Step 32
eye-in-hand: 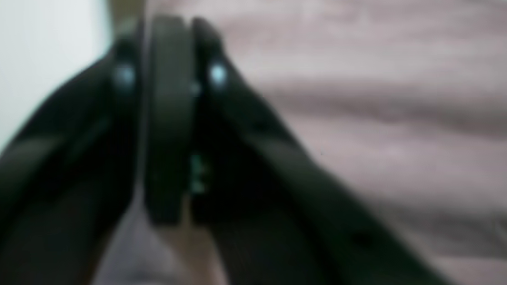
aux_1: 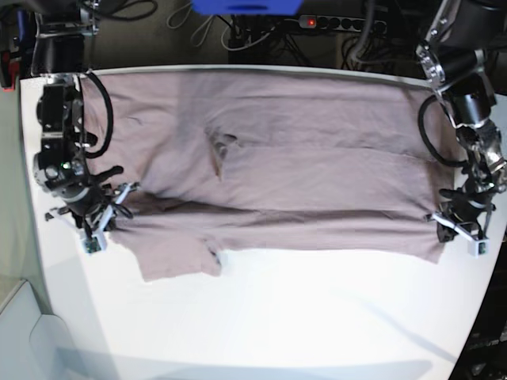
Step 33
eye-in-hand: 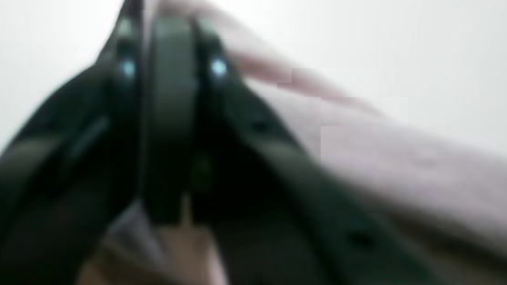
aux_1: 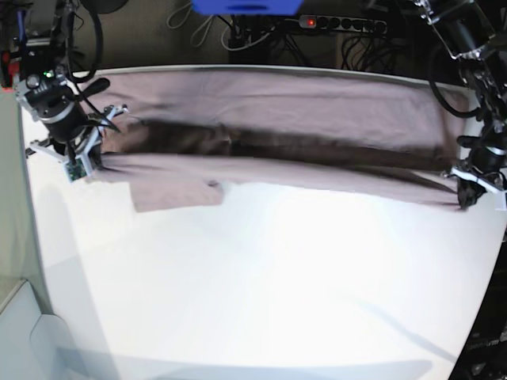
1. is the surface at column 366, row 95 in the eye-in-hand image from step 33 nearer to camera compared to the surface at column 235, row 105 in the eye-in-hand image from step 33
No
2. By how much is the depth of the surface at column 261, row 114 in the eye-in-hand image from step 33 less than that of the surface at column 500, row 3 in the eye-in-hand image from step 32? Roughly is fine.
11cm
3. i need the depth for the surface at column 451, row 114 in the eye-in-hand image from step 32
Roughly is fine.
18cm
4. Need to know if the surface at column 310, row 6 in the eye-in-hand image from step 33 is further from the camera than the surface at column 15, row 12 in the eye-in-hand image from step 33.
Yes
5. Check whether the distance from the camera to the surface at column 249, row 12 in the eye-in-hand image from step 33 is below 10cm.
No
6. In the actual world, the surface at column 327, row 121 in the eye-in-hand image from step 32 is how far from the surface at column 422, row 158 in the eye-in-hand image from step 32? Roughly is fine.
3cm
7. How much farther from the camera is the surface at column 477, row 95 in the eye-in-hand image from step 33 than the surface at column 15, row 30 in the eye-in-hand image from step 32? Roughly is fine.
9cm
